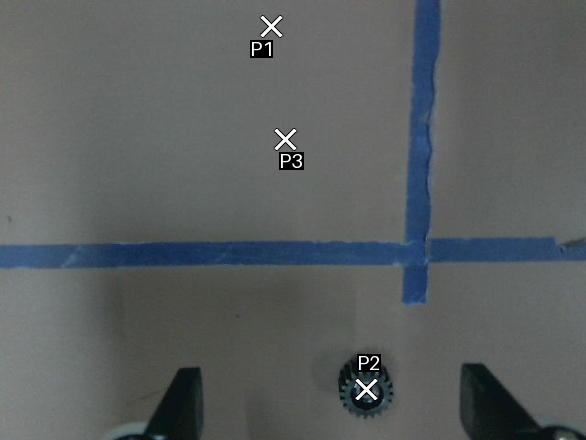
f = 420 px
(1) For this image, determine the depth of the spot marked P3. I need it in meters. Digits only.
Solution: 0.165
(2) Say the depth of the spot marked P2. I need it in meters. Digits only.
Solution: 0.175
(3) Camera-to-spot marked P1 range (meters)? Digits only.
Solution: 0.158
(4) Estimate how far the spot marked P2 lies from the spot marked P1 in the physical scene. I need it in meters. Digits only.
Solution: 0.148
